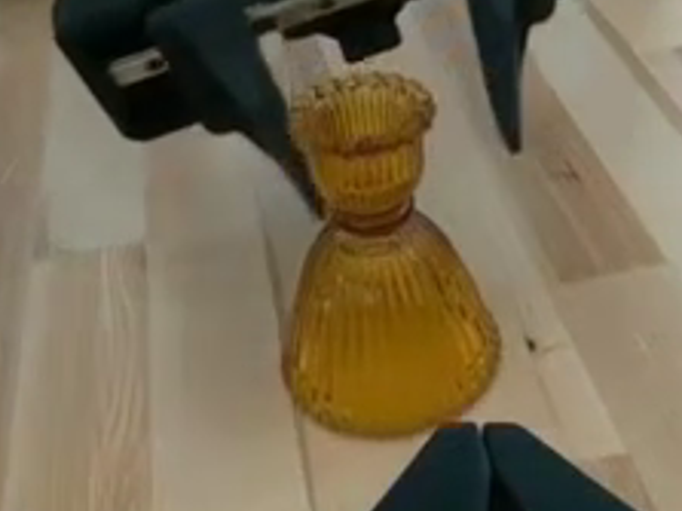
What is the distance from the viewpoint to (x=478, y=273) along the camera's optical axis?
0.360 m

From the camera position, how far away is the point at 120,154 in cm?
45.8

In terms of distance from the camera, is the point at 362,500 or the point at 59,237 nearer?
the point at 362,500

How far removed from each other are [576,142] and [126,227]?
0.191 metres

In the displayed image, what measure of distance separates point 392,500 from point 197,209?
340 mm

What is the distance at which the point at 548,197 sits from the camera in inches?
15.33

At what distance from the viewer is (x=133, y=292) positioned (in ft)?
1.242

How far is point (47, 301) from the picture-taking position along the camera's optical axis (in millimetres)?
381

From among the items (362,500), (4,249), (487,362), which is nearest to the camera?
(362,500)

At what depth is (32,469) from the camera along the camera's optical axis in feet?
1.032

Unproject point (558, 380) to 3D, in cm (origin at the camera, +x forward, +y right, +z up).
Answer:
(31.3, 7.0, -4.0)

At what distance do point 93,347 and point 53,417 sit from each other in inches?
1.33

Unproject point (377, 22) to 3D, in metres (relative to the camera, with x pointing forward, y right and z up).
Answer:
(0.336, 0.013, 0.078)

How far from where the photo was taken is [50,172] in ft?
1.489

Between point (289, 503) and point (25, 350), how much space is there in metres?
0.126

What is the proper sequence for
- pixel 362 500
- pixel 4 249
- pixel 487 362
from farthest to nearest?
pixel 4 249 → pixel 487 362 → pixel 362 500

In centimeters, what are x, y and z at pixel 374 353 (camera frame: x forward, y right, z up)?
(29.2, 1.0, -2.9)

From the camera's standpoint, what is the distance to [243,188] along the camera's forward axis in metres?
0.424

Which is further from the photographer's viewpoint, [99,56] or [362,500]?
[99,56]

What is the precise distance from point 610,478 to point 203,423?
129 mm

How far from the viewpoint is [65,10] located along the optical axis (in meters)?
0.317

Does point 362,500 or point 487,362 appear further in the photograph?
point 487,362

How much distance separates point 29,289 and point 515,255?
0.610 feet
